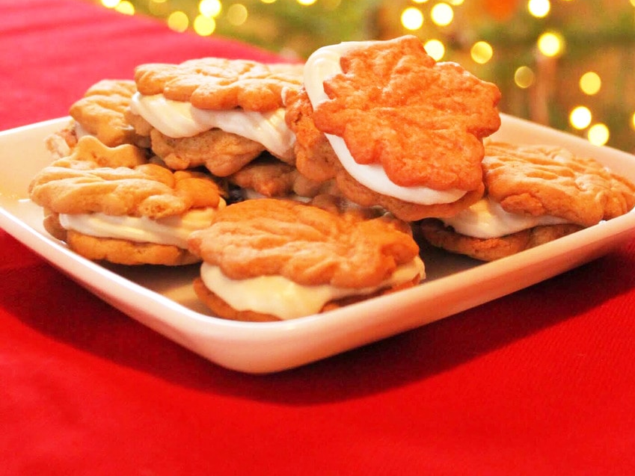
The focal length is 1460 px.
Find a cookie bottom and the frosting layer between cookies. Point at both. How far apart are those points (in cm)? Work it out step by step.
Cookie bottom: at (268, 317), depth ≈ 43.2 cm
Frosting layer between cookies: at (292, 293), depth ≈ 43.2 cm
Offset in the image plane ≈ 1.0 cm
Depth offset = 43.2 - 43.2 = 0.0 cm
Distance = √(offset in the image plane² + depth offset²) = √(1.0² + 0.0²) = 1.0 cm
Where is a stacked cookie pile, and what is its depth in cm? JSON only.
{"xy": [308, 175], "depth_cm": 47.9}
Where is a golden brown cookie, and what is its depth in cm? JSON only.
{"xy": [298, 258], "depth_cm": 43.6}
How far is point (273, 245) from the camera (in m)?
0.45
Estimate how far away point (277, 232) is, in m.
0.46
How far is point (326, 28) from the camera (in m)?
1.32
